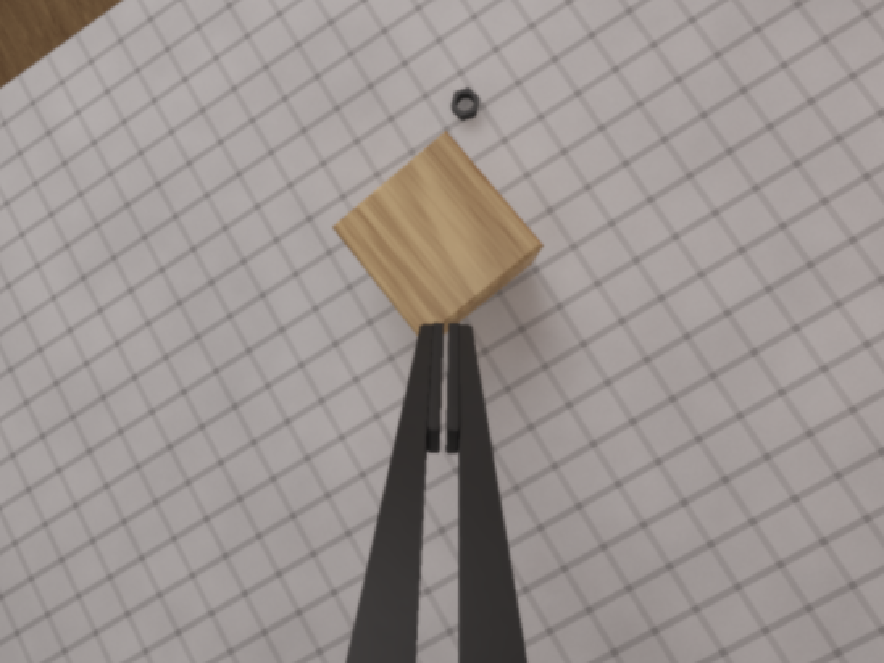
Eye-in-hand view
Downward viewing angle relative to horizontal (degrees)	83
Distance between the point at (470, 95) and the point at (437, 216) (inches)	3
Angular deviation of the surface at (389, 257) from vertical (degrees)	90
